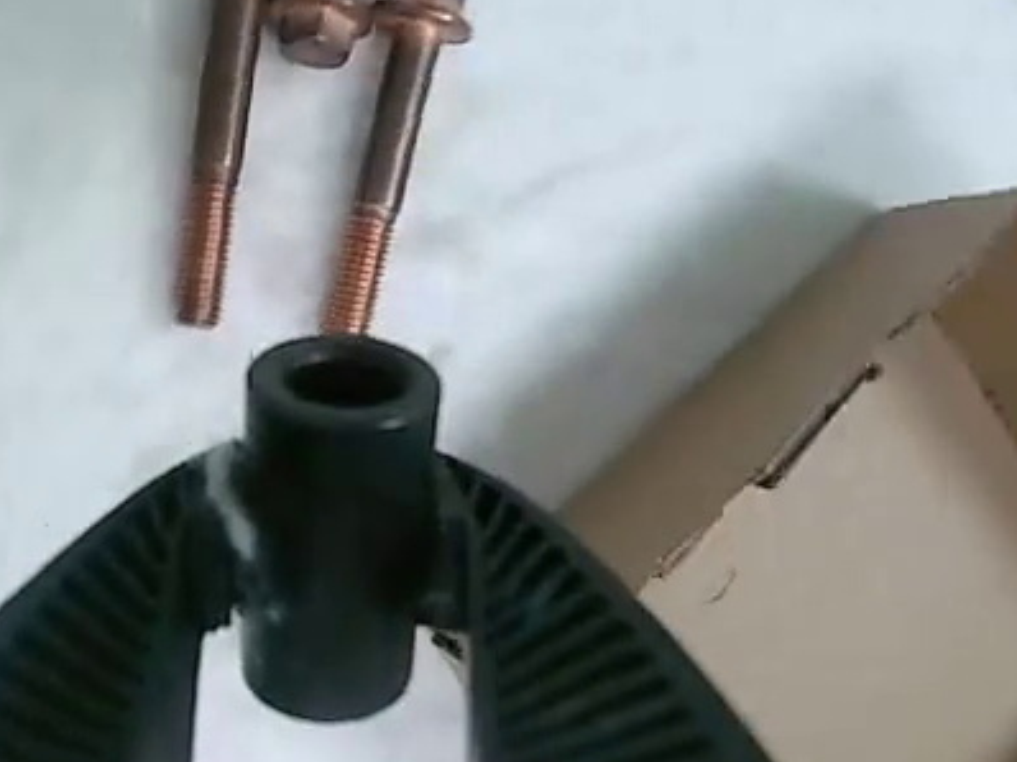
Q: Confirm or deny: the black sleeve is wider than 3.6 centimetres. Reply YES or NO.
A: NO
Q: Depth of the black sleeve from the viewer?
A: roughly 11.5 centimetres
